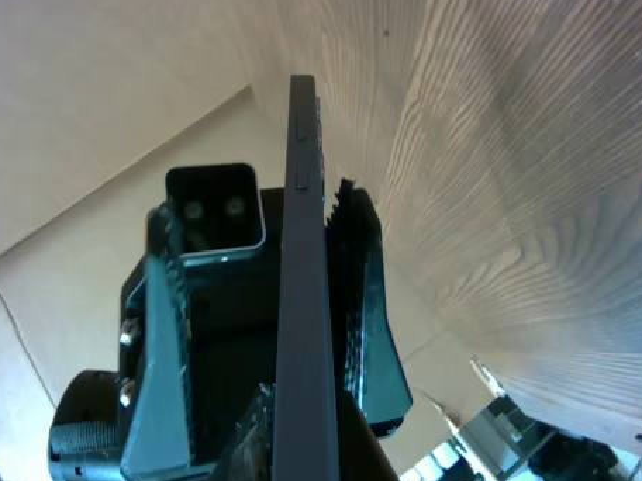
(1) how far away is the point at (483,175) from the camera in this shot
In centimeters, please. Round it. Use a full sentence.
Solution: The point at (483,175) is at a depth of 38 centimeters.
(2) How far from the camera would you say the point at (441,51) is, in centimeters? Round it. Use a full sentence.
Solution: The point at (441,51) is at a depth of 32 centimeters.
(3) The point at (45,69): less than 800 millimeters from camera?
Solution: Yes
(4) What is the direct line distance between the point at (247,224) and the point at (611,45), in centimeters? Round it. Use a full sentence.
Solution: The point at (247,224) and the point at (611,45) sit about 19 centimeters from each other.
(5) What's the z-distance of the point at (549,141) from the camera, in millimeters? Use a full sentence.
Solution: The point at (549,141) lies at roughly 287 millimeters from the camera.
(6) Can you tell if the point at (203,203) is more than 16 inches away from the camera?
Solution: No
